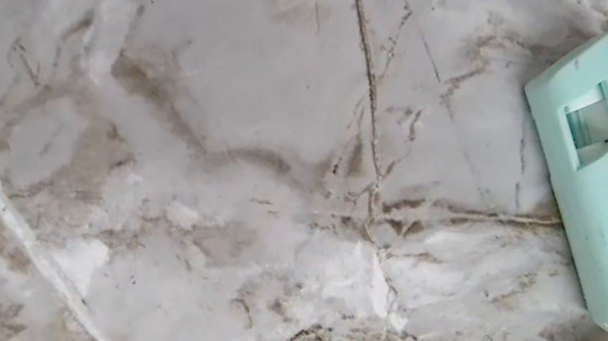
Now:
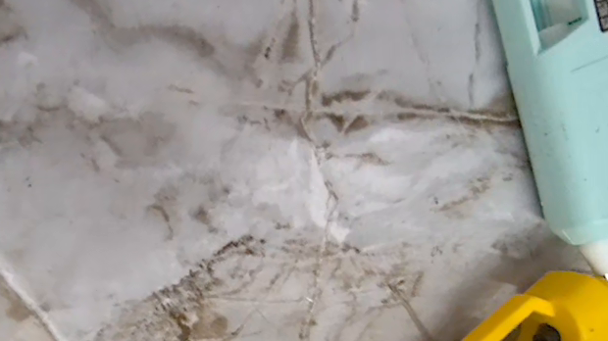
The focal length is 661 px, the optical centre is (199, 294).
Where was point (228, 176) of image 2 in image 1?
[300, 274]
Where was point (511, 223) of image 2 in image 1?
[557, 314]
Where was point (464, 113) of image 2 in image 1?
[511, 216]
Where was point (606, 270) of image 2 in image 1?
out of view
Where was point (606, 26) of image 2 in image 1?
out of view
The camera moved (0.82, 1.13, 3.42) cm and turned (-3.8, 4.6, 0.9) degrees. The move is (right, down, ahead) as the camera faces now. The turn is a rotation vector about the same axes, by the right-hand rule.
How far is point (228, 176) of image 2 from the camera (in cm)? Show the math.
In image 1: (300, 274)
Lens distortion: small, but non-square pixels can throw off triangulation
Depth by eye ≈ 20.6 cm
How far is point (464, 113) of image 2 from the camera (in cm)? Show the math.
In image 1: (511, 216)
Lens distortion: small, but non-square pixels can throw off triangulation
Depth by eye ≈ 22.3 cm
